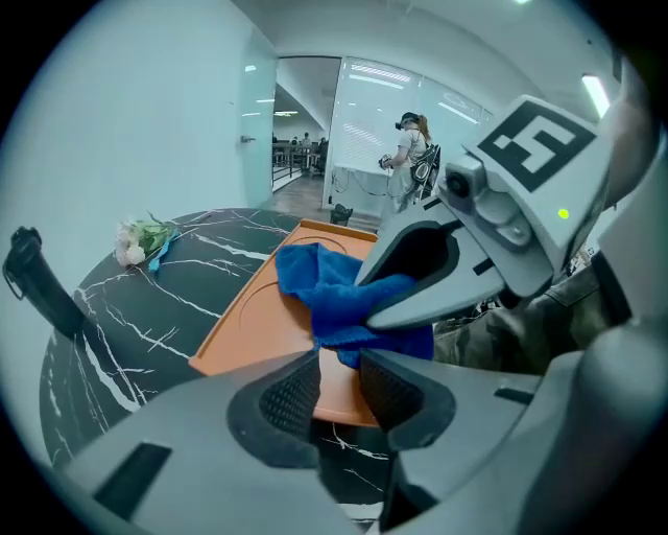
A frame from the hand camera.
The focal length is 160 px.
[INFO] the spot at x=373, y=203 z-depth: 7 ft.
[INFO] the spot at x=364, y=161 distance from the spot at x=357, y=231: 8 ft.
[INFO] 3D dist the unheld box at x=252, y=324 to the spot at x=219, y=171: 6 ft.
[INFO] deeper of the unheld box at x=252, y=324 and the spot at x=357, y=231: The spot at x=357, y=231.
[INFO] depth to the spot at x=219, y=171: 4 ft.
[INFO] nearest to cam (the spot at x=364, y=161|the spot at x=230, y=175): The spot at x=230, y=175.
